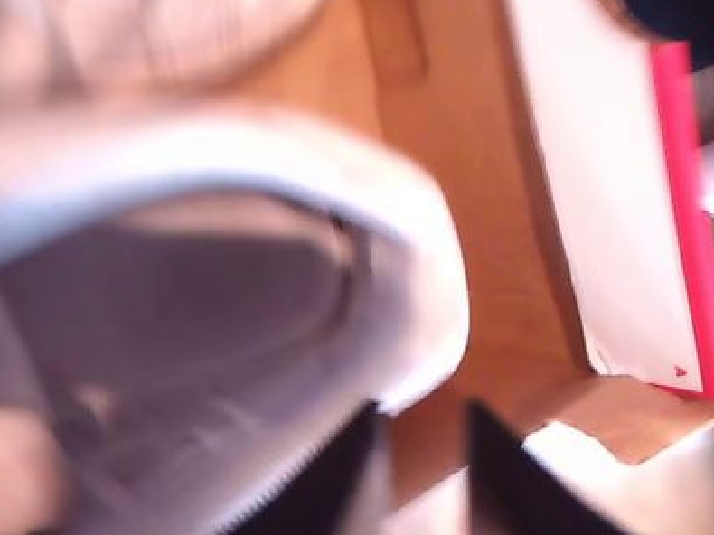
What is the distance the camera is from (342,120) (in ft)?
0.83

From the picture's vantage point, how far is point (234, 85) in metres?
0.23

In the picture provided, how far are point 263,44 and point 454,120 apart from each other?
5.8 cm

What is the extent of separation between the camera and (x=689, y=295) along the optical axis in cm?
18.7

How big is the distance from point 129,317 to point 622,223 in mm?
127

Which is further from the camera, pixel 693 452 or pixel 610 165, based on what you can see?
pixel 693 452

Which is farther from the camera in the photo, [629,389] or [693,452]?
[693,452]

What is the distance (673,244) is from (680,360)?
0.03 metres

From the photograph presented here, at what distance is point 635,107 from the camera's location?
0.18m

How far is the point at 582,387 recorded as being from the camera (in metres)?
0.21

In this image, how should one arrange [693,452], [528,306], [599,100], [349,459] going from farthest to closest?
1. [693,452]
2. [528,306]
3. [599,100]
4. [349,459]

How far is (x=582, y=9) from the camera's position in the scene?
0.18 metres

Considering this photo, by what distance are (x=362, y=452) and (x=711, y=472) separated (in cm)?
32.7

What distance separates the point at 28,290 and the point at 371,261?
87 mm

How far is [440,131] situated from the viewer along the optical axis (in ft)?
0.79

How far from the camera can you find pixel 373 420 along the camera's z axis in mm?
121

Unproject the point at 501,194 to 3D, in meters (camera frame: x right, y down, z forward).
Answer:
(0.040, -0.020, 0.226)

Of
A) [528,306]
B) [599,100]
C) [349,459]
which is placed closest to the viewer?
[349,459]

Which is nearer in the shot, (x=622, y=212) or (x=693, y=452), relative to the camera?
(x=622, y=212)

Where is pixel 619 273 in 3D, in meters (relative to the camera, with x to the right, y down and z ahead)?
(0.065, 0.002, 0.200)

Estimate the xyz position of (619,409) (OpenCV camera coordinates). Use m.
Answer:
(0.065, 0.035, 0.200)

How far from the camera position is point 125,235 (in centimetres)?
21.8
